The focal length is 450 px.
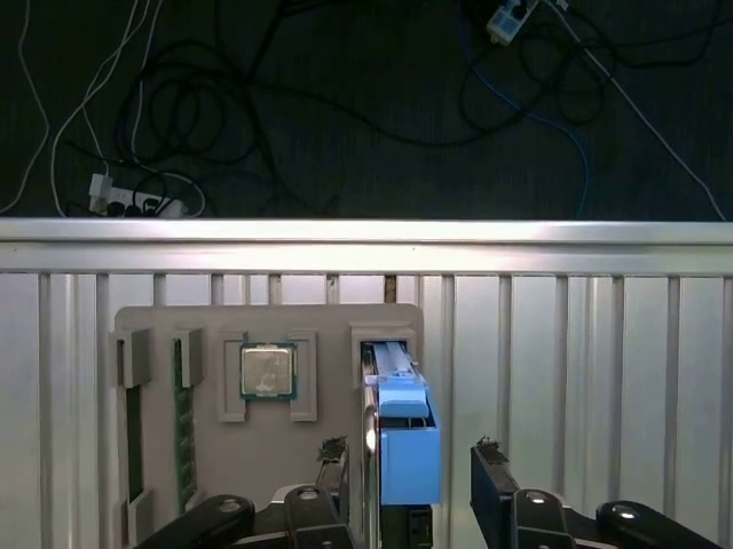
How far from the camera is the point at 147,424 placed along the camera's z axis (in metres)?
0.302

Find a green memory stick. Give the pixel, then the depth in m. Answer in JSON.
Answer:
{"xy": [182, 424], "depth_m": 0.285}

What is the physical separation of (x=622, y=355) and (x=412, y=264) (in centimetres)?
15.9

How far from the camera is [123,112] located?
1.121 m

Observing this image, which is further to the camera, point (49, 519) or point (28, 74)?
point (28, 74)

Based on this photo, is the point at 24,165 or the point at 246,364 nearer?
the point at 246,364

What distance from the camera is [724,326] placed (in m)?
0.313

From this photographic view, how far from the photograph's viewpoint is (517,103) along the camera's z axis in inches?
43.90

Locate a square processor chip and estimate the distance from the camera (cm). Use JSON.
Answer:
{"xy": [268, 373], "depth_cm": 29.1}

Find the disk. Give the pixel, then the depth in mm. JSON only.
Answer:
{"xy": [406, 429], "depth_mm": 154}

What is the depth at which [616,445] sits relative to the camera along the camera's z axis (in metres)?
0.313

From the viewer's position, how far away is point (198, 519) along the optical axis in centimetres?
9.7

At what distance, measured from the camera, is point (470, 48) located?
3.637 ft

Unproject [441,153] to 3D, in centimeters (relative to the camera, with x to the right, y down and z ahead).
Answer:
(18.5, -31.1, 111.4)

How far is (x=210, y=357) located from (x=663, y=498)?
32.8 centimetres

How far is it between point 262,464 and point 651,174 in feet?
3.949

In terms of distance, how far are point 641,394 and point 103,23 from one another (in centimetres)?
137.1

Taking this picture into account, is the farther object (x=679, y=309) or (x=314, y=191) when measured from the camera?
(x=314, y=191)

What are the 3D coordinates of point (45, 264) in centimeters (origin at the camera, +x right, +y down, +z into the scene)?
(-22.0, -1.1, 30.7)

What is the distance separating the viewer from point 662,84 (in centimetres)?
112.1
